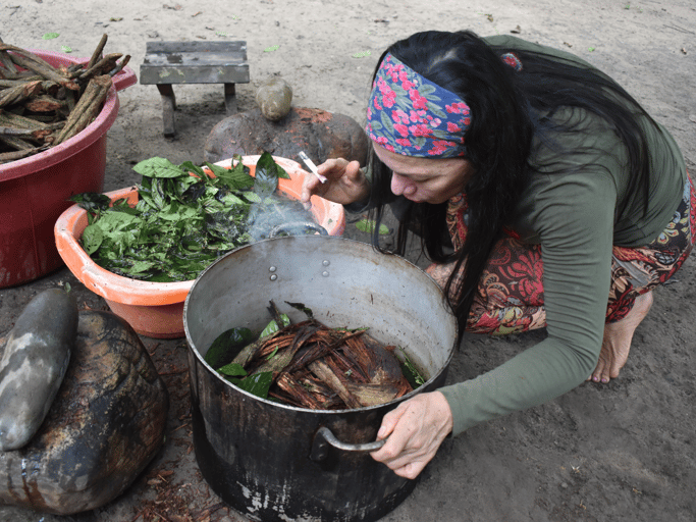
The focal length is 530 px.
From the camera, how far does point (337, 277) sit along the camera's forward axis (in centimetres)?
217

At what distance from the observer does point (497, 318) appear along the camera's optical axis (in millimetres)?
2321

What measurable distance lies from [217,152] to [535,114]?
7.93 ft

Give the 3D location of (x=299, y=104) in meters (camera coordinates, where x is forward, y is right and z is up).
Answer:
(4.46, -0.41, 1.31)

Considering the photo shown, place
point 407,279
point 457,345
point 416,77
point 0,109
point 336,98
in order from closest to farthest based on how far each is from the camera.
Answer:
point 416,77 → point 457,345 → point 407,279 → point 0,109 → point 336,98

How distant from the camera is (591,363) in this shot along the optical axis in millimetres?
1482

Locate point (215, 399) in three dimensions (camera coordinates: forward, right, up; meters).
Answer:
(1.52, -0.38, -0.39)

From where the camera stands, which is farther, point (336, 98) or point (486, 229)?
point (336, 98)

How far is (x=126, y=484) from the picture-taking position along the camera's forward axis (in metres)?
1.85

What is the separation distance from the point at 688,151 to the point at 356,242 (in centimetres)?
381

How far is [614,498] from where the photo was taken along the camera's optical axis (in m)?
2.08

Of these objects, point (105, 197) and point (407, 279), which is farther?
point (105, 197)

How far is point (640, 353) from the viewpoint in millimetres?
2708

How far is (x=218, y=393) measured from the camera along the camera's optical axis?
4.89 feet

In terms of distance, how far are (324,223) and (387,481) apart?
4.04 feet

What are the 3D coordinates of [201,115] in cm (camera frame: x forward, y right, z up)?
(423, -116, 115)

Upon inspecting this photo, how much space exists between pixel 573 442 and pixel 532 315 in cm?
57

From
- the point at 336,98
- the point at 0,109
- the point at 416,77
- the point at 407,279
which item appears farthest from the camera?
the point at 336,98

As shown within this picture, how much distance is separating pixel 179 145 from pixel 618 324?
10.0ft

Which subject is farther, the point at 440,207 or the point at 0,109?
the point at 0,109

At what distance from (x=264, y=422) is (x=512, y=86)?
1127 mm

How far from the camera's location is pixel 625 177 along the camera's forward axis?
5.02ft

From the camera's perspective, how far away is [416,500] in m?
2.00
